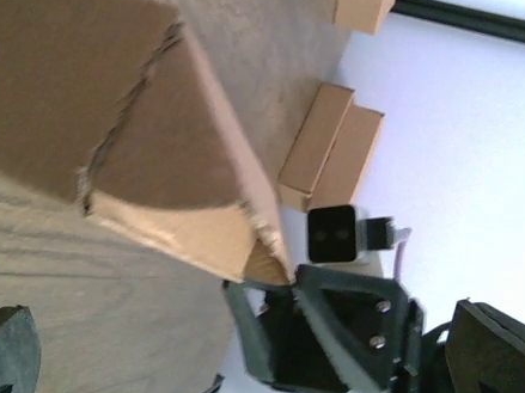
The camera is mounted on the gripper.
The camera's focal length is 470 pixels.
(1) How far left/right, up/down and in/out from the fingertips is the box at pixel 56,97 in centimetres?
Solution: left by 4.4 cm, up by 3.9 cm, forward by 3.3 cm
